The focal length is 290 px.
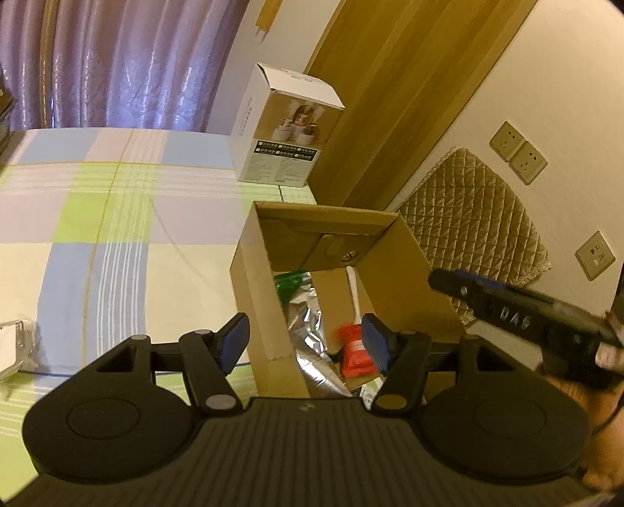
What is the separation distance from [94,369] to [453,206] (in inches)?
32.08

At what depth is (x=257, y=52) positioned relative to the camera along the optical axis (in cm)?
74.8

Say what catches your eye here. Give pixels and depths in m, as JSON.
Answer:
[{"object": "white spoon", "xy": [354, 291], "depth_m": 0.439}, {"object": "cardboard box", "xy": [269, 312], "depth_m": 0.246}, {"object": "silver foil bag", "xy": [307, 323], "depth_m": 0.330}, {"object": "white product carton", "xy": [284, 132], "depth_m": 0.439}, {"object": "green wrapper", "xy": [293, 282], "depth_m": 0.346}, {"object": "checked cloth", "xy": [116, 218], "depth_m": 0.348}]

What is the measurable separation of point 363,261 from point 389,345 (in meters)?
0.36

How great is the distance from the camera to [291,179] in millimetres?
533

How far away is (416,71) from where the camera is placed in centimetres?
57.0

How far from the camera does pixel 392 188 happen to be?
0.94 m

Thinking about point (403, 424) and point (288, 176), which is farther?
point (288, 176)

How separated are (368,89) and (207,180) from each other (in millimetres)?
415

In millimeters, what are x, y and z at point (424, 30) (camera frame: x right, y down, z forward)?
(262, -488, 474)

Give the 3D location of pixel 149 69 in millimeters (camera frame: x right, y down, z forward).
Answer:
(-722, -822, 1004)

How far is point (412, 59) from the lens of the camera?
1.765 feet

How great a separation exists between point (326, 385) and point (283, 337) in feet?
0.30

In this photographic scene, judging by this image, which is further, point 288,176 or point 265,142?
point 288,176

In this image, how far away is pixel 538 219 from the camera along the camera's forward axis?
0.56 m

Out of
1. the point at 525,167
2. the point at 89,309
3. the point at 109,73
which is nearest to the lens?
the point at 89,309

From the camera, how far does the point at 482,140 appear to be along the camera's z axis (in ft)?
2.22

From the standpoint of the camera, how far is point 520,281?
544 millimetres
